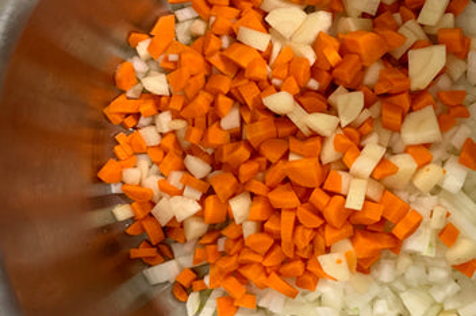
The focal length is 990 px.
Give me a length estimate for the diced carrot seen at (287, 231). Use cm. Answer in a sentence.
Judging from the image, the diced carrot seen at (287, 231) is about 2.4 centimetres long.

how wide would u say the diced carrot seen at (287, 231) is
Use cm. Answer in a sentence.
The real-world width of the diced carrot seen at (287, 231) is close to 0.7 centimetres.

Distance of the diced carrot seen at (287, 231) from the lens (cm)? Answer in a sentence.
Looking through the camera, the diced carrot seen at (287, 231) is about 51.2 centimetres away.

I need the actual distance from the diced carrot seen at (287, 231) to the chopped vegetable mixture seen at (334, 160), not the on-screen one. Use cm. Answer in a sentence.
The vector from the diced carrot seen at (287, 231) to the chopped vegetable mixture seen at (334, 160) has a length of 4.5 centimetres.

